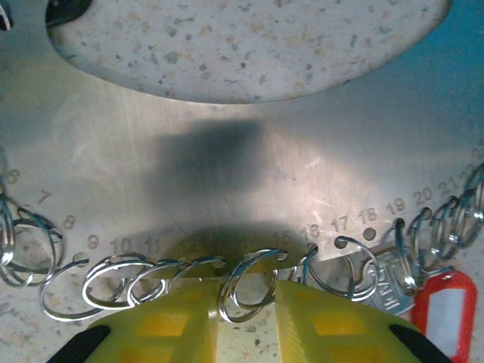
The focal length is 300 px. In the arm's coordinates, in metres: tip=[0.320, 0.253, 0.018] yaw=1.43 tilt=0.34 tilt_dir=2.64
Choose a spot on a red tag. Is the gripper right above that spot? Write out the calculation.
Red tag: at (446, 303)
Going straight down, the gripper lands at: (245, 285)
Offset right in the image ≈ 0.076 m
Offset up in the image ≈ -0.014 m
Image right, in the arm's axes = (cos(yaw), sin(yaw)) = (cos(1.43), sin(1.43)) = (0.140, 0.990)
Image up, in the arm's axes = (-sin(yaw), cos(yaw)) = (-0.990, 0.140)
Move = offset right × image right + offset up × image up = 0.076 × (0.140, 0.990) + (-0.014) × (-0.990, 0.140) = (0.025, 0.073) m
Target = tip + move = (0.320, 0.253) + (0.025, 0.073) = (0.345, 0.326) m
Length of the move = √(0.025² + 0.073²) = 0.077 m
Lined up (within 0.02 m)? 0.077 ≥ 0.02, so no
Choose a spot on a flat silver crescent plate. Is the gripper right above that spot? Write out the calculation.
Flat silver crescent plate: at (228, 136)
Going straight down, the gripper lands at: (245, 285)
Offset right in the image ≈ -0.005 m
Offset up in the image ≈ 0.049 m
Image right, in the arm's axes = (cos(yaw), sin(yaw)) = (cos(1.43), sin(1.43)) = (0.140, 0.990)
Image up, in the arm's axes = (-sin(yaw), cos(yaw)) = (-0.990, 0.140)
Move = offset right × image right + offset up × image up = -0.005 × (0.140, 0.990) + 0.049 × (-0.990, 0.140) = (-0.049, 0.002) m
Target = tip + move = (0.320, 0.253) + (-0.049, 0.002) = (0.271, 0.255) m
Length of the move = √((-0.049)² + 0.002²) = 0.049 m
Lined up (within 0.02 m)? 0.049 ≥ 0.02, so no
